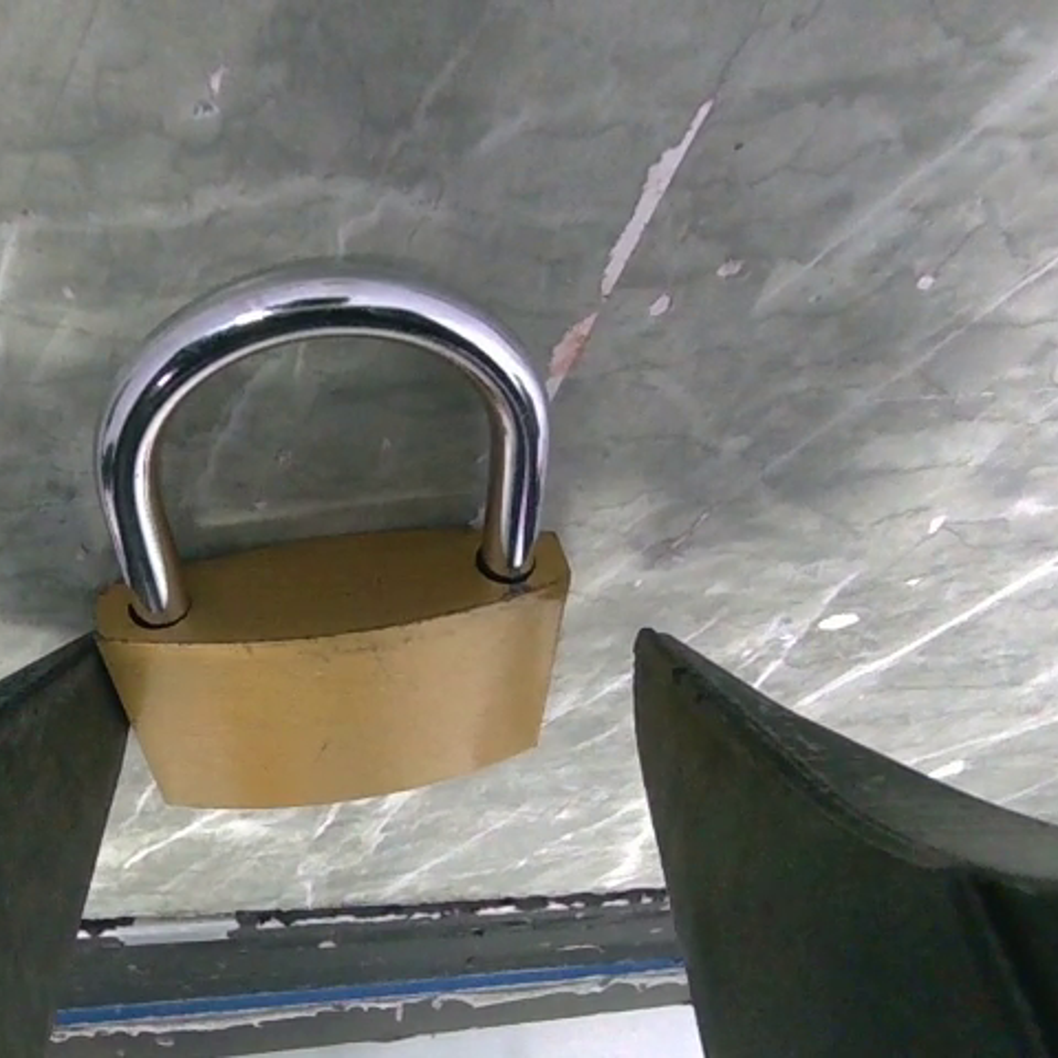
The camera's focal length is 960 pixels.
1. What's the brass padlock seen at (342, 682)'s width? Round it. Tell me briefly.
6 cm wide.
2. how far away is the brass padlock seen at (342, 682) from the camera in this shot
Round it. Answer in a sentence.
The camera is 13 cm from the brass padlock seen at (342, 682).
